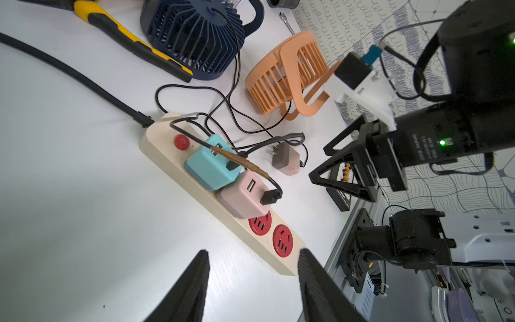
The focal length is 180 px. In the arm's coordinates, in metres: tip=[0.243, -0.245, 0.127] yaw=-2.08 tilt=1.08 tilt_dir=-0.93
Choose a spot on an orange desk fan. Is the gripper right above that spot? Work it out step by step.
Orange desk fan: pixel (294, 65)
Where the gripper would land: (180, 256)
Offset right in the picture ≈ 0.084 m
Offset up in the picture ≈ 0.225 m
Picture right, in the arm's axes = (cos(yaw), sin(yaw)) = (cos(-2.08), sin(-2.08)) = (-0.487, -0.873)
Picture up, in the arm's axes = (-sin(yaw), cos(yaw)) = (0.873, -0.487)
Move = offset right × picture right + offset up × picture up = 0.084 × (-0.487, -0.873) + 0.225 × (0.873, -0.487) = (0.156, -0.183) m
Target = tip + move = (0.243, -0.245) + (0.156, -0.183) = (0.399, -0.428) m
Distance to move = √(0.156² + (-0.183)²) = 0.240 m
Lined up (within 0.02 m)? 0.240 ≥ 0.02, so no
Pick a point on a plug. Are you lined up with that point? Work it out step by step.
Plug: pixel (240, 196)
Where the gripper would land: (180, 256)
Offset right in the picture ≈ 0.025 m
Offset up in the picture ≈ 0.047 m
Picture right, in the arm's axes = (cos(yaw), sin(yaw)) = (cos(-2.08), sin(-2.08)) = (-0.487, -0.873)
Picture up, in the arm's axes = (-sin(yaw), cos(yaw)) = (0.873, -0.487)
Move = offset right × picture right + offset up × picture up = 0.025 × (-0.487, -0.873) + 0.047 × (0.873, -0.487) = (0.029, -0.045) m
Target = tip + move = (0.243, -0.245) + (0.029, -0.045) = (0.272, -0.290) m
Distance to move = √(0.029² + (-0.045)²) = 0.054 m
Lined up (within 0.02 m)? 0.054 ≥ 0.02, so no
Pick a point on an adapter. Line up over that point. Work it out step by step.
Adapter: pixel (287, 157)
Where the gripper would land: (180, 256)
Offset right in the picture ≈ 0.147 m
Offset up in the picture ≈ 0.141 m
Picture right, in the arm's axes = (cos(yaw), sin(yaw)) = (cos(-2.08), sin(-2.08)) = (-0.487, -0.873)
Picture up, in the arm's axes = (-sin(yaw), cos(yaw)) = (0.873, -0.487)
Move = offset right × picture right + offset up × picture up = 0.147 × (-0.487, -0.873) + 0.141 × (0.873, -0.487) = (0.052, -0.197) m
Target = tip + move = (0.243, -0.245) + (0.052, -0.197) = (0.295, -0.442) m
Distance to move = √(0.052² + (-0.197)²) = 0.204 m
Lined up before the move (within 0.02 m)? 0.204 ≥ 0.02, so no
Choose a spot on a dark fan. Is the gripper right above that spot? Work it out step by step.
Dark fan: pixel (186, 30)
Where the gripper would land: (180, 256)
Offset right in the picture ≈ -0.050 m (measured in the arm's xy plane; from this camera angle, the point appears right of the landing spot)
Offset up in the picture ≈ 0.227 m
Picture right, in the arm's axes = (cos(yaw), sin(yaw)) = (cos(-2.08), sin(-2.08)) = (-0.487, -0.873)
Picture up, in the arm's axes = (-sin(yaw), cos(yaw)) = (0.873, -0.487)
Move = offset right × picture right + offset up × picture up = -0.050 × (-0.487, -0.873) + 0.227 × (0.873, -0.487) = (0.223, -0.067) m
Target = tip + move = (0.243, -0.245) + (0.223, -0.067) = (0.466, -0.312) m
Distance to move = √(0.223² + (-0.067)²) = 0.233 m
Lined up (within 0.02 m)? 0.233 ≥ 0.02, so no
